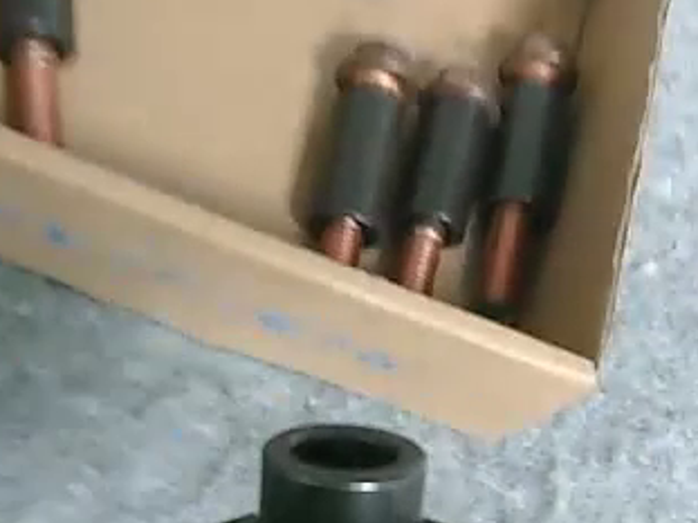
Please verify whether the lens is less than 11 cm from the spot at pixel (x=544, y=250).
no
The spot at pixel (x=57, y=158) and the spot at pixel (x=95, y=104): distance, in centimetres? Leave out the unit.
6.3
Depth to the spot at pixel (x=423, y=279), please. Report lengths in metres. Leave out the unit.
0.234
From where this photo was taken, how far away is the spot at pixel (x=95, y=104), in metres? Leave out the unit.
0.237
